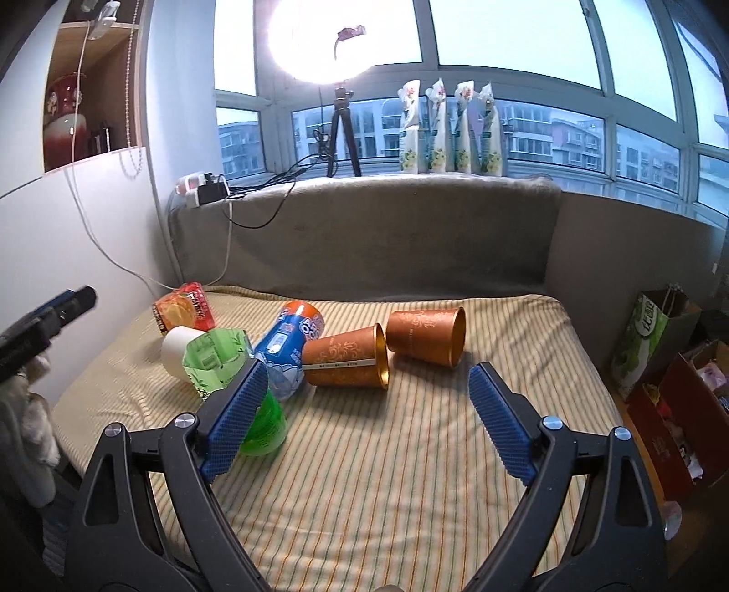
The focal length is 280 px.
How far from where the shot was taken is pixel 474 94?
1.543 ft

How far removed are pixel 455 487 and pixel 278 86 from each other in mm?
1465

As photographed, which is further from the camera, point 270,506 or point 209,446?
point 270,506

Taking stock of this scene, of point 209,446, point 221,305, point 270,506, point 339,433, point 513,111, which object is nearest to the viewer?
point 209,446

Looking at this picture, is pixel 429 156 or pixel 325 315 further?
pixel 429 156

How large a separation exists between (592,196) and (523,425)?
1.684 ft

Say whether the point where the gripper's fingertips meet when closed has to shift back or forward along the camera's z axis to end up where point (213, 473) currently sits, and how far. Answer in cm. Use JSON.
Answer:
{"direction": "back", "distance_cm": 7.2}

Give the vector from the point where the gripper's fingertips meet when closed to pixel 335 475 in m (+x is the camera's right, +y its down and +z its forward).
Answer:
(-0.027, 0.127, 0.077)

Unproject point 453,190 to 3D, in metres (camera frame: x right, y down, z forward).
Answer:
(0.143, -0.161, 0.425)

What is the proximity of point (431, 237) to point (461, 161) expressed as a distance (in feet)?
0.80

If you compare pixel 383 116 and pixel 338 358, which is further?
pixel 383 116

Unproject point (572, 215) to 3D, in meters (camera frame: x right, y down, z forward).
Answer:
(0.369, -0.131, 0.389)

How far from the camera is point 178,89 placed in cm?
51.9

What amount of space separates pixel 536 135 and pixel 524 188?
37.10 inches

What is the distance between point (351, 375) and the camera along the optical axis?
0.28 metres

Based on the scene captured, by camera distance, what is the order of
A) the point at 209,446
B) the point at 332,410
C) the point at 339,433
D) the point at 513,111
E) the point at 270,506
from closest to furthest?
the point at 209,446, the point at 270,506, the point at 339,433, the point at 332,410, the point at 513,111

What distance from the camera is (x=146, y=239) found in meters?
0.54

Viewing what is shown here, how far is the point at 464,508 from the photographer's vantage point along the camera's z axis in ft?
0.53

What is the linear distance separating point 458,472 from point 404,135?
620 mm

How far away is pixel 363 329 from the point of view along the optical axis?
293 millimetres

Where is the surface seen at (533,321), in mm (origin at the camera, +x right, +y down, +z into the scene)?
(247, 48, 360)

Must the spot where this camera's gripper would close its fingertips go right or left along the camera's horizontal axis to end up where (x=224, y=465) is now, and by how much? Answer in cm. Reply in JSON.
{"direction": "left", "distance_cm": 4.3}

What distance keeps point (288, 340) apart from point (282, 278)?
0.900 ft

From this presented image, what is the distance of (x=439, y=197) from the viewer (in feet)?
1.43

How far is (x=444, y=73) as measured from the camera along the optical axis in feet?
2.96

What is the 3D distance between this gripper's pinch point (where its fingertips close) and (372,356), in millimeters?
142

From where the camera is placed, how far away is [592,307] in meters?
0.45
